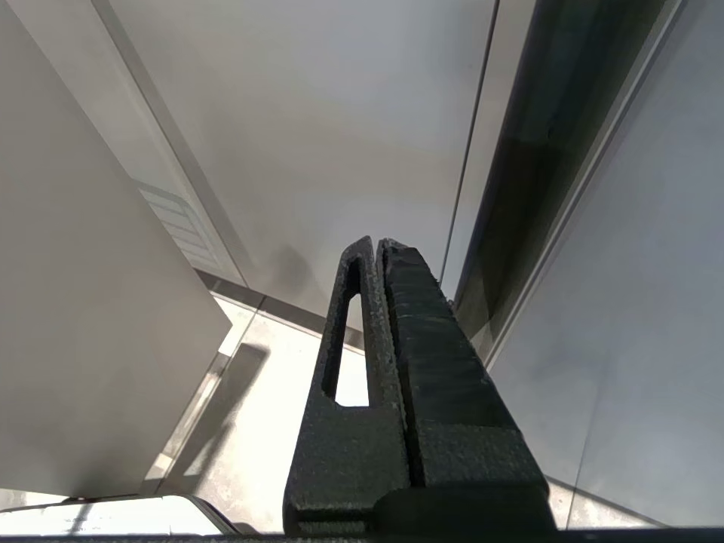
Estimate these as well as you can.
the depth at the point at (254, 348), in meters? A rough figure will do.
0.84
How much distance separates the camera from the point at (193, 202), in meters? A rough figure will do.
0.62
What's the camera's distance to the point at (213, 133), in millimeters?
476
